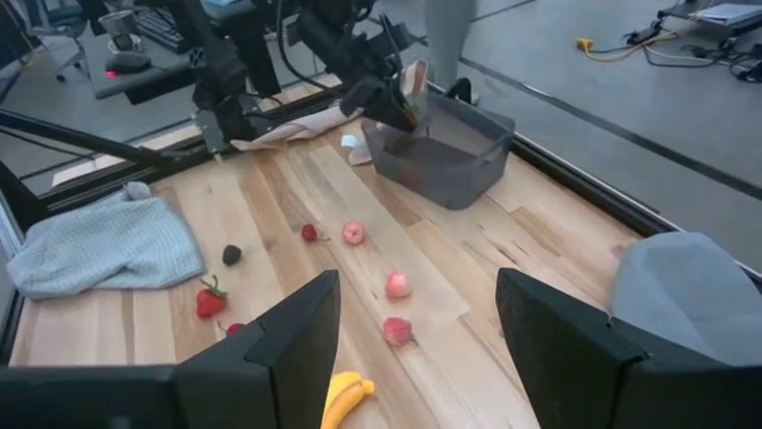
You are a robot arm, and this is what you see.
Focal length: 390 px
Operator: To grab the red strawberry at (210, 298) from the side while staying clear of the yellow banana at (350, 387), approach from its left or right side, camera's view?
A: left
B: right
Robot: A
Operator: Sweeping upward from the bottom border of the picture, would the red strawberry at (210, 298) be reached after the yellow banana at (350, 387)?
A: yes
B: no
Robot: A
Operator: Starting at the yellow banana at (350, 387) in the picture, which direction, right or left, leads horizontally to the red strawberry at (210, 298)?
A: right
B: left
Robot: B
